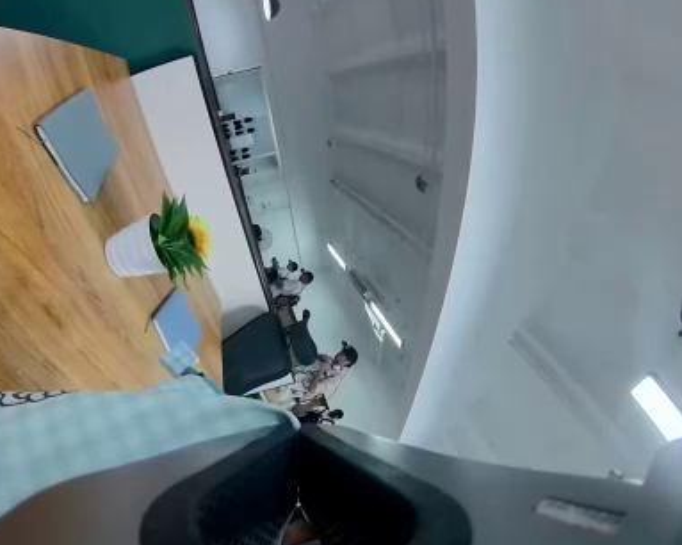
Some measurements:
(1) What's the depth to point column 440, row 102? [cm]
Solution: around 269.6 cm
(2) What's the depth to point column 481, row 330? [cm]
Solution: around 246.5 cm
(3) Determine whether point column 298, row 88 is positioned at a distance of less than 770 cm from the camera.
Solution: yes
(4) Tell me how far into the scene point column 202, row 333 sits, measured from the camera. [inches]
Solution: around 29.7 in
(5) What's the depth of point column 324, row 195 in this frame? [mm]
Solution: around 5676 mm
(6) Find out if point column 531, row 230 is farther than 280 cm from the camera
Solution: no
